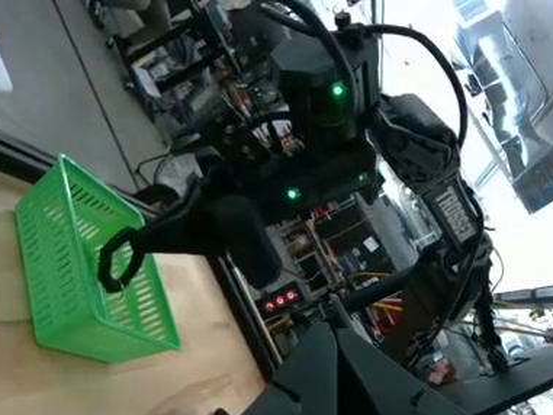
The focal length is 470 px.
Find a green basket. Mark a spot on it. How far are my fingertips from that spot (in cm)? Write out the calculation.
Where the fingertips would meet: at (339, 348), depth ≈ 11.0 cm
Green basket: at (99, 325), depth ≈ 32.1 cm
Ahead = object depth - fingertip depth = 32.1 - 11.0 = 21.1 cm
Right of the fingertips ≈ -14.4 cm
Down from the fingertips ≈ 2.2 cm
Total distance = √(ahead² + right² + down²) = √(21.1² + (-14.4)² + 2.2²) = 25.6 cm
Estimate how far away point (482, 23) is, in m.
3.111
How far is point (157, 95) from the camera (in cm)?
340.2
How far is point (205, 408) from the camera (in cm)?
54.3
